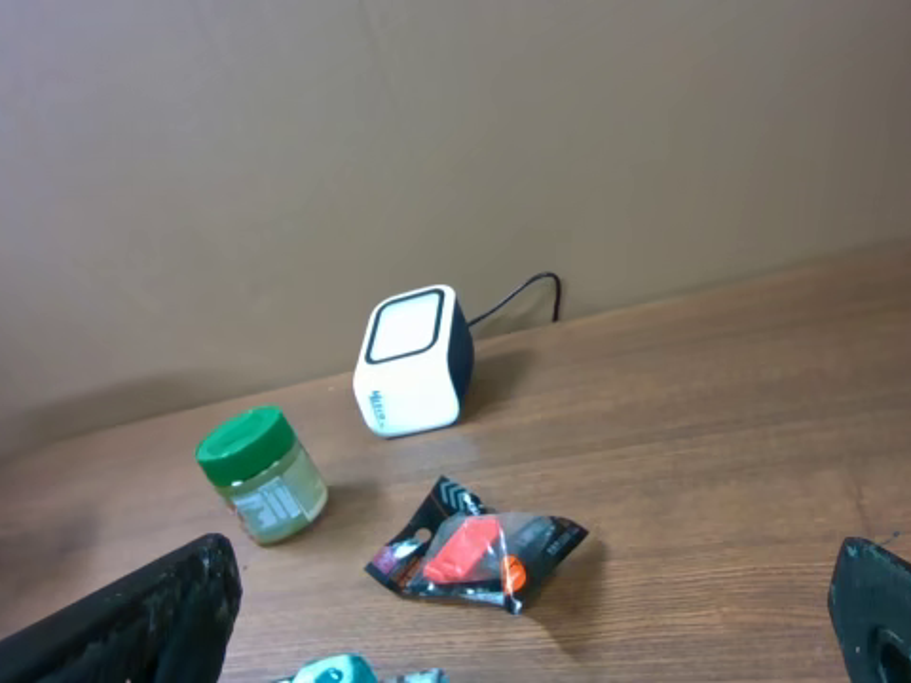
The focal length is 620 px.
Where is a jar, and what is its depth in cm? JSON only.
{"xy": [260, 471], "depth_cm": 42.9}
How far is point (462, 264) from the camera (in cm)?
64.2
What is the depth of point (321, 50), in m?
0.56
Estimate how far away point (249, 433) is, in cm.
43.7
